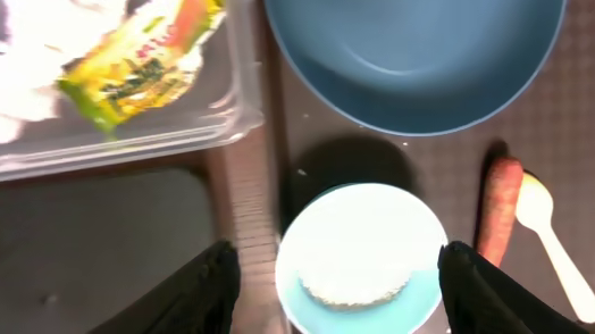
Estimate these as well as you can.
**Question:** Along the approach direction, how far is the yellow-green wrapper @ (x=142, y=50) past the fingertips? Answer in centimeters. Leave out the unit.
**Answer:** 17.3

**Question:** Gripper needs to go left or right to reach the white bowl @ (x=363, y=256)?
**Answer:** right

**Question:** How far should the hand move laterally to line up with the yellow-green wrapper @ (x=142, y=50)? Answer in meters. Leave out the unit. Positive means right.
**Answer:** -0.131

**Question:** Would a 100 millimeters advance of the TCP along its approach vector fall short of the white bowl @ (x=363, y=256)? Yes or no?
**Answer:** Yes.

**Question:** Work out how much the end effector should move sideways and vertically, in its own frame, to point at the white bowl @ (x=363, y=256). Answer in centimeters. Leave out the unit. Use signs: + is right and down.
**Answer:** [2.0, 13.9]

